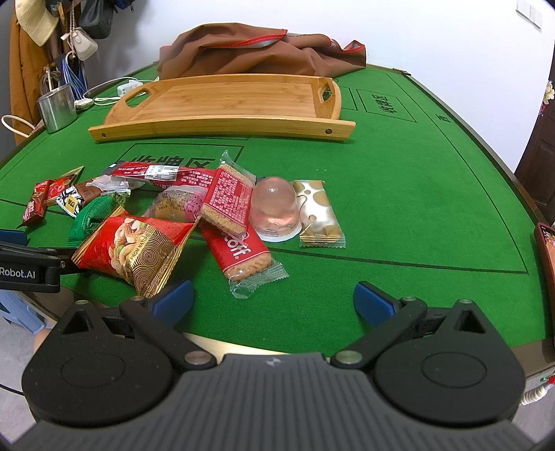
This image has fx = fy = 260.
Ranking the spot at (111, 292) and the spot at (86, 315) by distance from the camera, which comes out farther?

The spot at (111, 292).

Depth check: which is nearer the camera, the spot at (458, 50) or the spot at (419, 310)?

The spot at (419, 310).

Is the spot at (170, 142) or is the spot at (440, 38) the farther one from the camera?

The spot at (440, 38).

How long would a straight line from the spot at (458, 50) to the spot at (170, 142) be? A rough figure will do. Don't use digits.

One hundred seven centimetres.

What's the range from the camera to the spot at (348, 308)? A rough figure will do. Don't use digits.

Fifteen centimetres.

